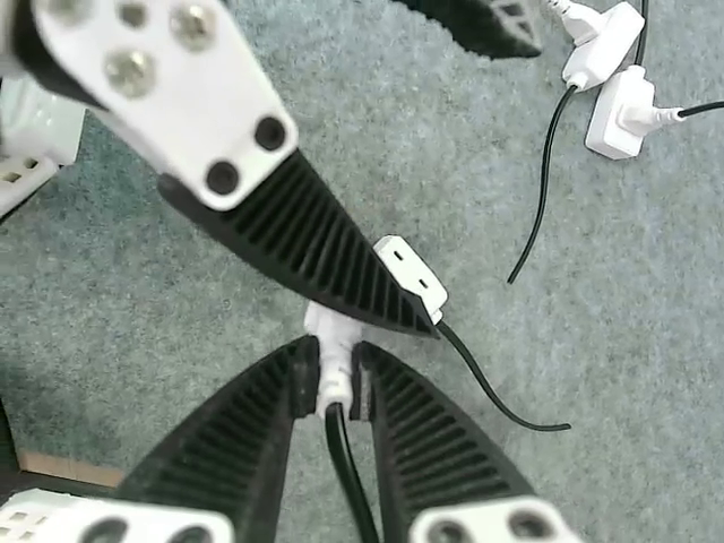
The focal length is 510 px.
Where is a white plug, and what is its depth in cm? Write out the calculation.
Pixel: (594, 61)
Endpoints: (592, 39), (621, 62)
Size in pixels = √((621 − 592)² + (62 − 39)²) = 37 px
Actual size ≈ 2.3 cm
Distance from the camera = focal length × actual size / size in pixels = 510 × 2.3 / 37 = 31.7 cm
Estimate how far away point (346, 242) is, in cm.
10.8
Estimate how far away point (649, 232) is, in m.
0.363
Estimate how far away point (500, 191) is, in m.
0.322
